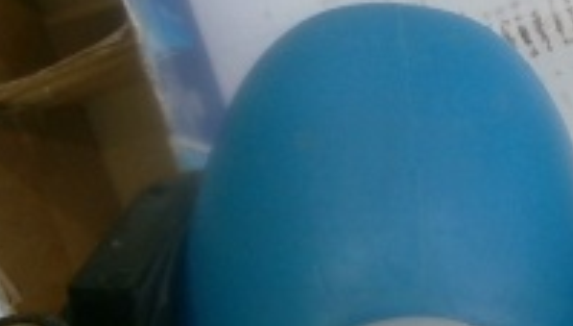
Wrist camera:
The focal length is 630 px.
Checking: how far is the bottle at (395, 214) from my camera right now? Round it. Answer: Close to 3 in.
Could you estimate how far the spot at (136, 99) is from the camera? Round it. Answer: I'd estimate 17 in.
What's the range from the camera to the spot at (490, 70)? Round it. Answer: Maybe 3 in.
Say which is nearer to the lens: the spot at (240, 212) or the spot at (82, 186). Answer: Pretty sure it's the spot at (240, 212).
